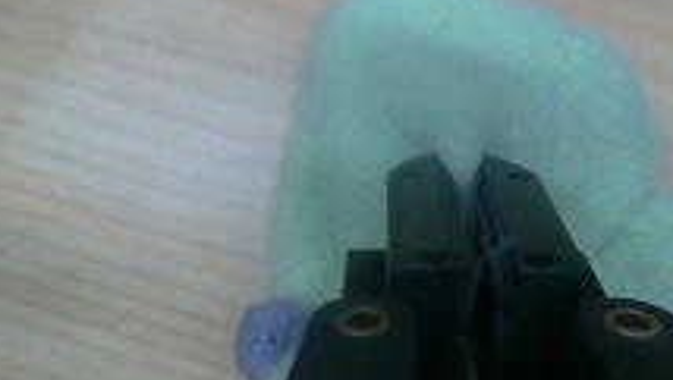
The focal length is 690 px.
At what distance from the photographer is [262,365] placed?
0.482 feet

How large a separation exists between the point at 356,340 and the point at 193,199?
0.362 ft

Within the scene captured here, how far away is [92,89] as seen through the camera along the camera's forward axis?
0.19m

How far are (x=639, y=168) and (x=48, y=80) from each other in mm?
152

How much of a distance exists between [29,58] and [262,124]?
0.228 ft

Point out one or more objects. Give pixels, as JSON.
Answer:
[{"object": "pale green glove", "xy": [463, 92]}]

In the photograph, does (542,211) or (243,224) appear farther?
(243,224)

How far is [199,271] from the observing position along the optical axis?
0.16m

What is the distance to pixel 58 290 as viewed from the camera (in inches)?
6.49

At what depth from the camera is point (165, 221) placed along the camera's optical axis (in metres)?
0.17

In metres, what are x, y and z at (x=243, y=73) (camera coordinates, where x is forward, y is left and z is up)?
(0.184, 0.024, 0.031)

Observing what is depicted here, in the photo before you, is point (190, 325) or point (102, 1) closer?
point (190, 325)

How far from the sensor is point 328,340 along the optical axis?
0.07 m

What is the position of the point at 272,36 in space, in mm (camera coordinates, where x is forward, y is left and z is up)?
(189, 17, 42)

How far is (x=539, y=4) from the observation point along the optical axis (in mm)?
185

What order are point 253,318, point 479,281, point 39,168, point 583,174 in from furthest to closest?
1. point 39,168
2. point 253,318
3. point 583,174
4. point 479,281

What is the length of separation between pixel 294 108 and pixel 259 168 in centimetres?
1.9

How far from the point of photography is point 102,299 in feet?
0.53
